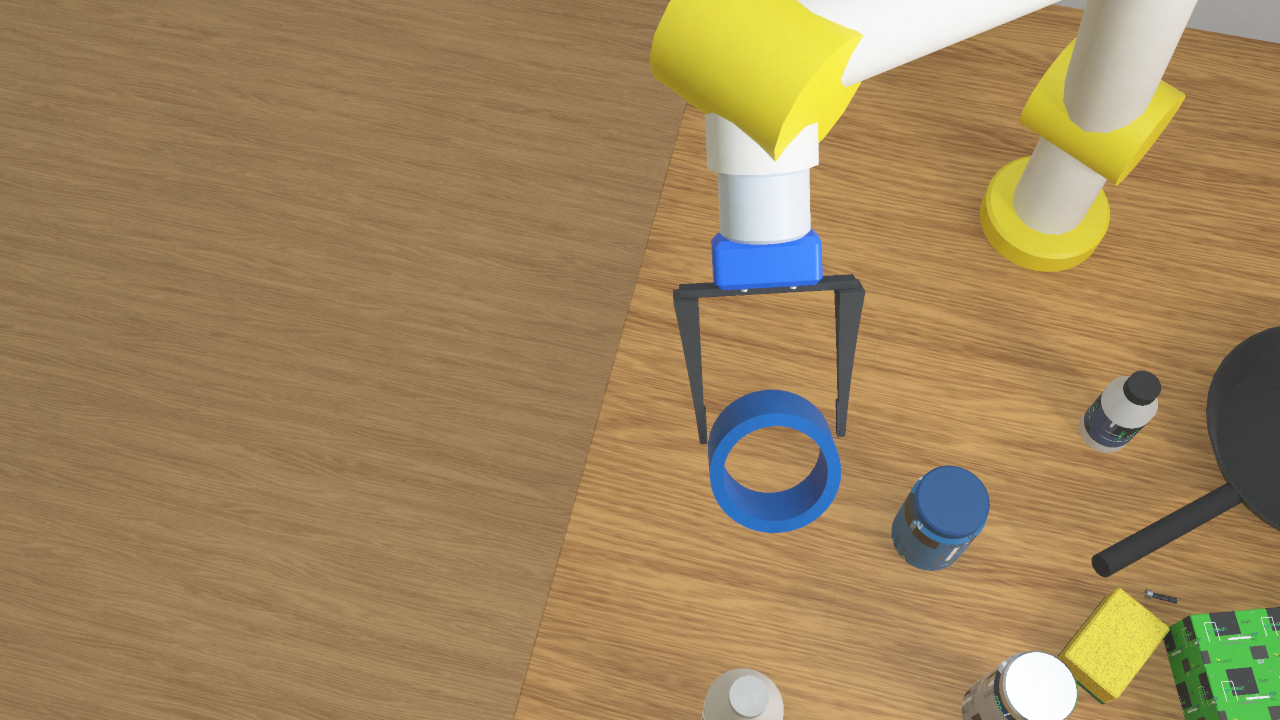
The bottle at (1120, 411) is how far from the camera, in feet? approximately 3.6 ft
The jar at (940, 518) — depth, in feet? approximately 3.4 ft
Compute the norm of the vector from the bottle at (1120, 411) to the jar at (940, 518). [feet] approximately 0.7 ft
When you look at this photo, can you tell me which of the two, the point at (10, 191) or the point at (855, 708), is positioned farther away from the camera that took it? the point at (10, 191)
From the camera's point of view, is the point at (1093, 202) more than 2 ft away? yes
